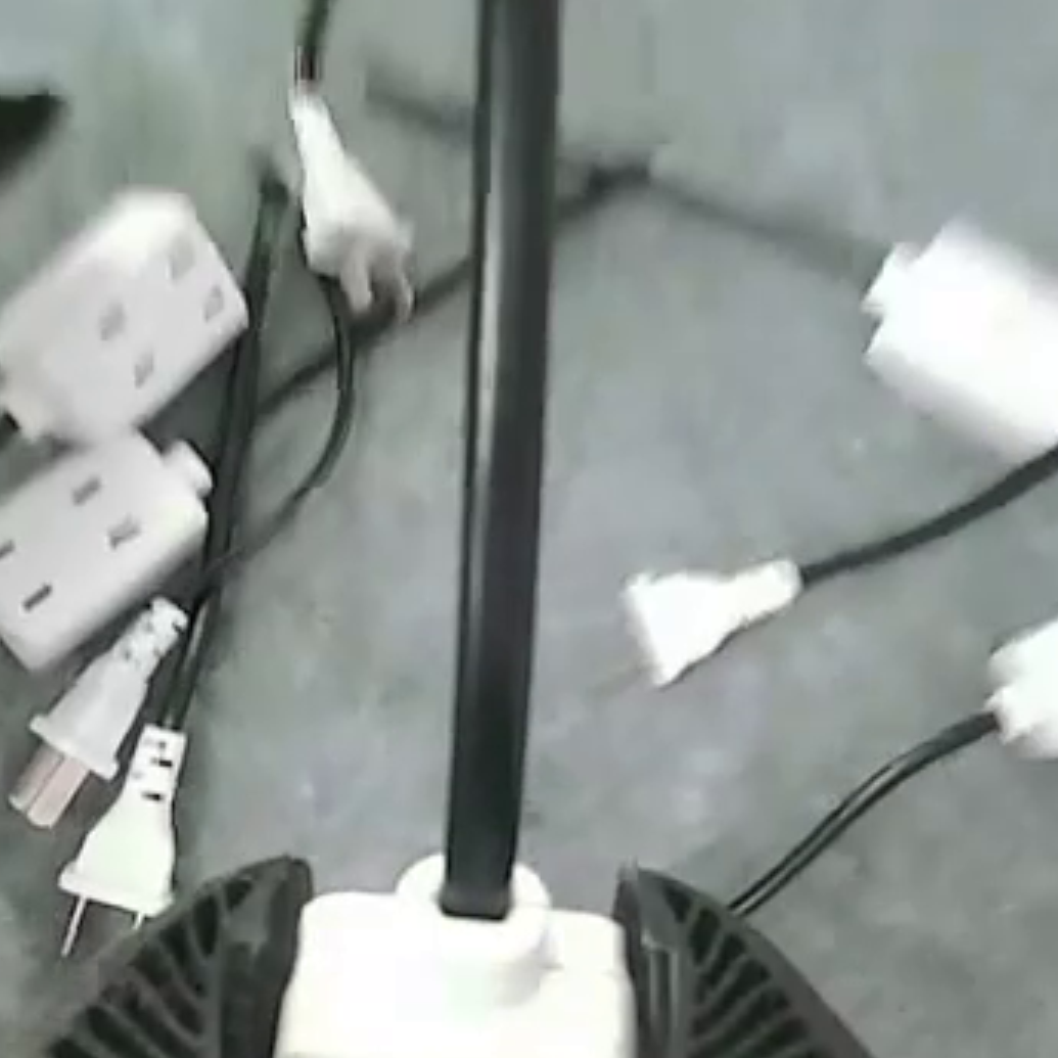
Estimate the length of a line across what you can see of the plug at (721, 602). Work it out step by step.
Actual span ≈ 4.4 cm
Opposite edges: (636, 635), (799, 572)
Span in the image = √((799 − 636)² + (635 − 572)²) = 175 px
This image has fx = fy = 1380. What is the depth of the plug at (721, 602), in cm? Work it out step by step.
Distance from the camera = focal length × actual span / span in the image = 1380 × 4.4 / 175 = 34.7 cm
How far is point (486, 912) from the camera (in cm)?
11.8
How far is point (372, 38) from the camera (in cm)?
33.2
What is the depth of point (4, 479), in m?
0.307
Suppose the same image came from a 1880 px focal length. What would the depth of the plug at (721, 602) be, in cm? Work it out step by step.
Distance from the camera = focal length × actual span / span in the image = 1880 × 4.4 / 175 = 47.3 cm
